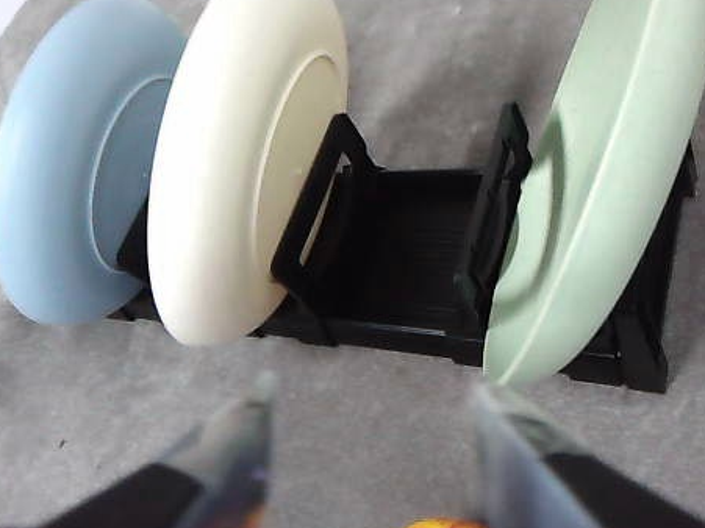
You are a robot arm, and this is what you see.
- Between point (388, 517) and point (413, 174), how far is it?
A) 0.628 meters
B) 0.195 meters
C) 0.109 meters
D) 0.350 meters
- B
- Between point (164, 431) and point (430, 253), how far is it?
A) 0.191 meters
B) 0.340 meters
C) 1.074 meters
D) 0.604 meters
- A
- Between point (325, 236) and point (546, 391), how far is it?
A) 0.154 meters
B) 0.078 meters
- A
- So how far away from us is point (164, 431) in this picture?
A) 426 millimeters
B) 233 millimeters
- A
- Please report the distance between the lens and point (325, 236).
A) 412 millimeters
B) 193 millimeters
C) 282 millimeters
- A
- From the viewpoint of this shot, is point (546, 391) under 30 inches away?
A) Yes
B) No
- A
